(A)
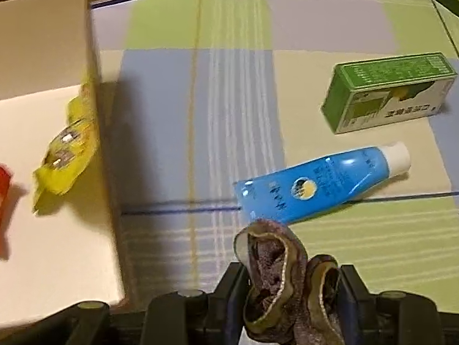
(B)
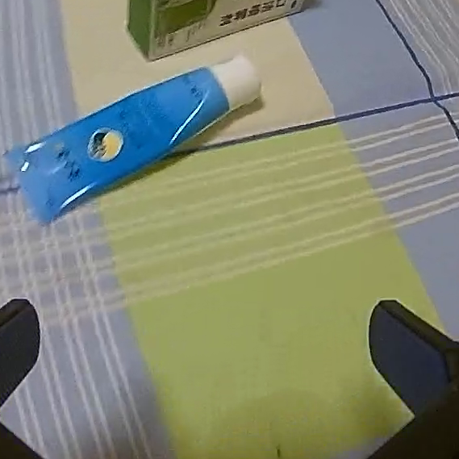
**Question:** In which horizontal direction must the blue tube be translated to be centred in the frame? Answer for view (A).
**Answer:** left

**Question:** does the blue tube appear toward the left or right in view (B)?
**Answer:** left

